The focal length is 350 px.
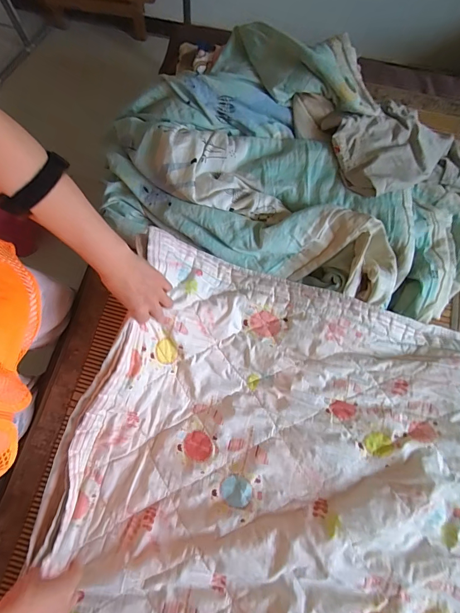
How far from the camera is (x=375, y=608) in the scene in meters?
0.559

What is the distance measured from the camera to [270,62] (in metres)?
0.685

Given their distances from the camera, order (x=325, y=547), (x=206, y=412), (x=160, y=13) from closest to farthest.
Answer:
(x=325, y=547) → (x=206, y=412) → (x=160, y=13)

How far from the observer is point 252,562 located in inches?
22.24

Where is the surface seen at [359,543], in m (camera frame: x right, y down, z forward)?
(0.193, 0.354, 0.569)

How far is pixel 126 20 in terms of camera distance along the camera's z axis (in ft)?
4.790

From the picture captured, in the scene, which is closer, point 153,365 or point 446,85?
point 153,365

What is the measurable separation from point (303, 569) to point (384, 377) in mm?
325

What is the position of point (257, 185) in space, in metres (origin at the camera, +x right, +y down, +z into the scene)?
(0.053, -0.244, 0.690)

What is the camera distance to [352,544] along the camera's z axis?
1.861ft

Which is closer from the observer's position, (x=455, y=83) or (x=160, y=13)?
(x=455, y=83)

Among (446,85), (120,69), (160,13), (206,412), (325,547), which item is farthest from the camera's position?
(120,69)

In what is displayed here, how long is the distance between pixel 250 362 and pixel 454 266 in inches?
17.61

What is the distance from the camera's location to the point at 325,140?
709 millimetres

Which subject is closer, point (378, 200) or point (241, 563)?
point (241, 563)

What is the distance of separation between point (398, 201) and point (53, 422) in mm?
765

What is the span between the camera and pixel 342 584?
0.567m

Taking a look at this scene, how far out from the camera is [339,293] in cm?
65.7

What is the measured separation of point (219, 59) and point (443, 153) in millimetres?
520

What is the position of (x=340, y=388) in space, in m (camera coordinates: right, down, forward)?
(0.193, 0.141, 0.645)

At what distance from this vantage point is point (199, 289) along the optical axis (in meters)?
0.618

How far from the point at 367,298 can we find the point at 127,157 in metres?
0.566

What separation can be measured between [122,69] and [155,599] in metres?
1.896
